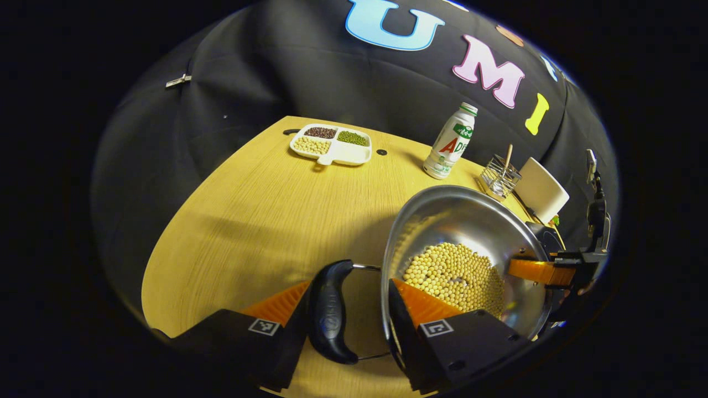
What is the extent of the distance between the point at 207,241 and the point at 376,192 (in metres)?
0.251

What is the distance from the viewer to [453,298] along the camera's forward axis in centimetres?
14.8

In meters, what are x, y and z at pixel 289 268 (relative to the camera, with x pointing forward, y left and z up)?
(0.156, 0.063, -0.075)

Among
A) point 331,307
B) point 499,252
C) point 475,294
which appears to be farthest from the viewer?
point 499,252

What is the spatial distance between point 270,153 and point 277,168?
60mm

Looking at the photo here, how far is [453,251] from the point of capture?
20.4 centimetres

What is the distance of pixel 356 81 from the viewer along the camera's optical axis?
16.73 inches

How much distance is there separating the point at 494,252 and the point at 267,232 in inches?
12.71

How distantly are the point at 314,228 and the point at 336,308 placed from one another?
0.422 ft

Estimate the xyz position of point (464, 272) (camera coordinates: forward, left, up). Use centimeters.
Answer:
(17.9, -14.3, -10.3)

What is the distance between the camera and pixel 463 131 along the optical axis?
0.273 meters

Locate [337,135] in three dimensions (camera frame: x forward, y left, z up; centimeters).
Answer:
(36.6, 3.5, 17.0)

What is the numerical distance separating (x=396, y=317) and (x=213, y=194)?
26.5 centimetres

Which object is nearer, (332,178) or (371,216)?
(371,216)

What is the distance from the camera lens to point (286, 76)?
1.226ft

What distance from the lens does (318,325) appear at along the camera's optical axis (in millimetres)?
70

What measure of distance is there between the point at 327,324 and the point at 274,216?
0.160 m

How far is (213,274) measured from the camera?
4.79 inches

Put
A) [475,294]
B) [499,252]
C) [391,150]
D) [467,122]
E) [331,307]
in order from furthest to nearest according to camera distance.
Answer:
1. [391,150]
2. [467,122]
3. [499,252]
4. [475,294]
5. [331,307]

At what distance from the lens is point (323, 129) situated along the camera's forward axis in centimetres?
37.9

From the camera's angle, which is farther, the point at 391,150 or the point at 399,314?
the point at 391,150

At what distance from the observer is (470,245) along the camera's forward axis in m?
0.215

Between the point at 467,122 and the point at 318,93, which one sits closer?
the point at 467,122
